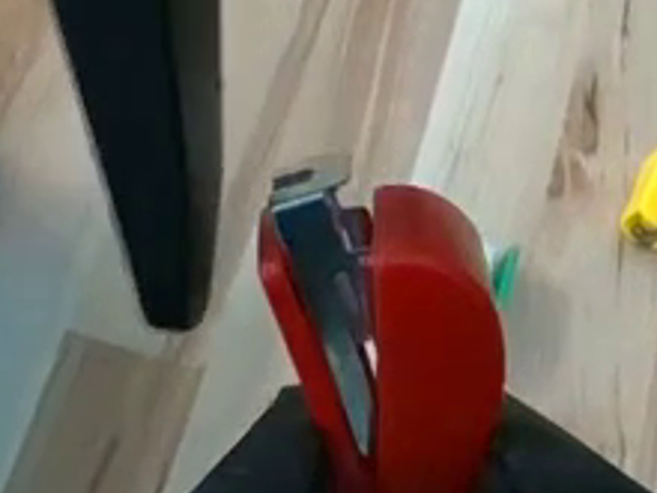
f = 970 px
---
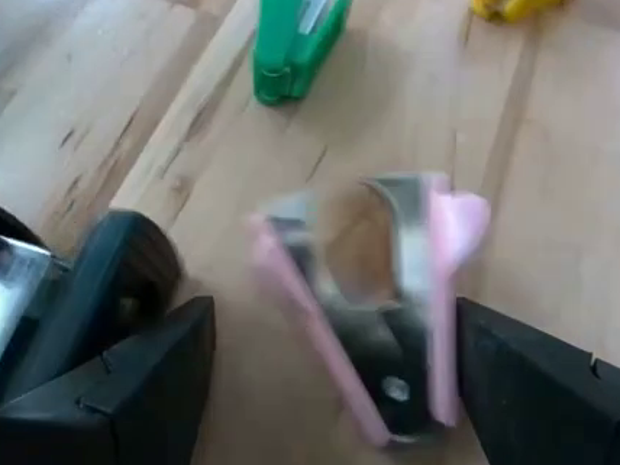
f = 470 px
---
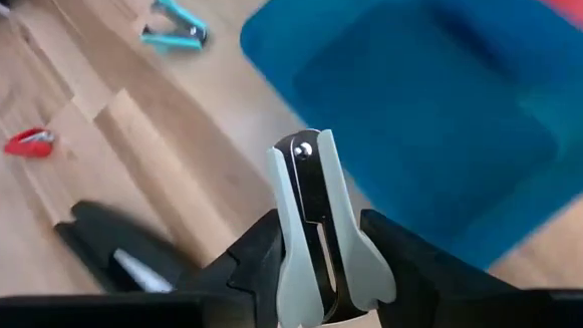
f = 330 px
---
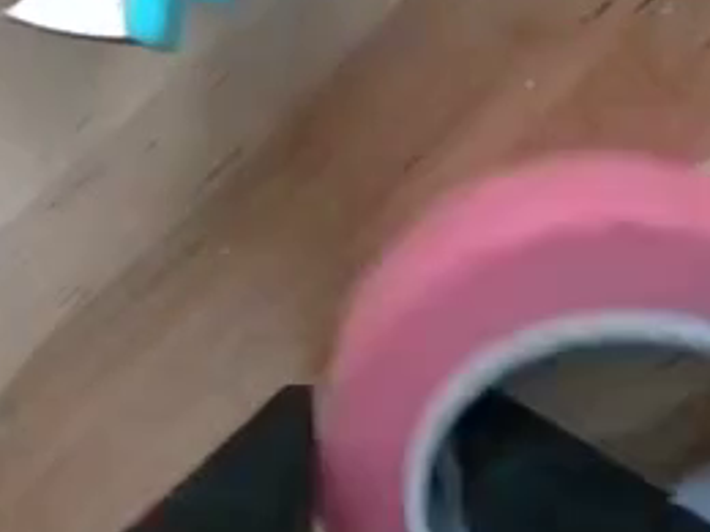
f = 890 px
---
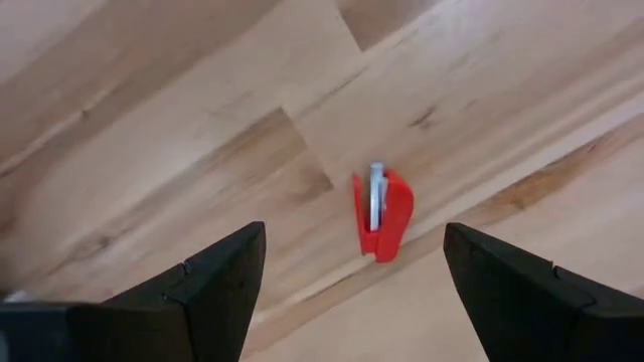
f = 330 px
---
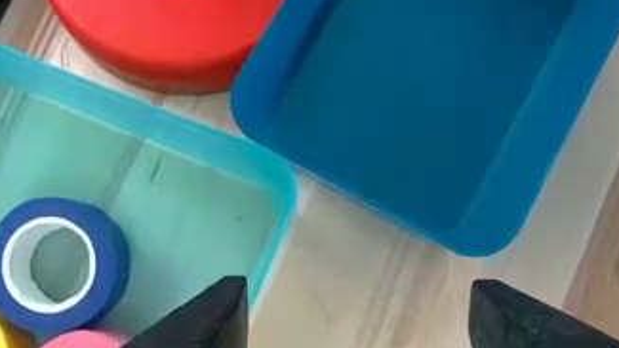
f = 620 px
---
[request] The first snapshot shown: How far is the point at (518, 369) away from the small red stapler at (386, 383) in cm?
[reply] 21.9 cm.
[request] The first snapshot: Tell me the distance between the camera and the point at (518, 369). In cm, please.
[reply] 30.1 cm.
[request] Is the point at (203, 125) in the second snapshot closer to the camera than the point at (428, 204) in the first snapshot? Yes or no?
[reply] No.
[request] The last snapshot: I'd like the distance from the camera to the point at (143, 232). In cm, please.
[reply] 30.5 cm.
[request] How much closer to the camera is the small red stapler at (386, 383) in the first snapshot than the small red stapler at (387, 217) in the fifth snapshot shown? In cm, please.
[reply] 5.3 cm.
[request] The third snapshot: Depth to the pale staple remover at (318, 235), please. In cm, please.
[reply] 9.4 cm.
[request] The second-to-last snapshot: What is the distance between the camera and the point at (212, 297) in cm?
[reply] 6.8 cm.
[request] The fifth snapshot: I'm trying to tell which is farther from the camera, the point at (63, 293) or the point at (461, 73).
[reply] The point at (63, 293).
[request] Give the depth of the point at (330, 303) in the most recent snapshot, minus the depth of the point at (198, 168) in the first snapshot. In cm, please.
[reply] 21.1 cm.
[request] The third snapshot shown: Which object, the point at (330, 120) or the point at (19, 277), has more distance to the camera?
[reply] The point at (19, 277).
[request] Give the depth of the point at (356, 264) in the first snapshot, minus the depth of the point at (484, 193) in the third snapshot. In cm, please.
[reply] -11.4 cm.
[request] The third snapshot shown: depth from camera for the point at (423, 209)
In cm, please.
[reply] 21.1 cm.
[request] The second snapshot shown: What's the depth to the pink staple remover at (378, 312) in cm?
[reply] 10.3 cm.
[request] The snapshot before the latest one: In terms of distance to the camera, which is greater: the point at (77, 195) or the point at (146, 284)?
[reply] The point at (77, 195).
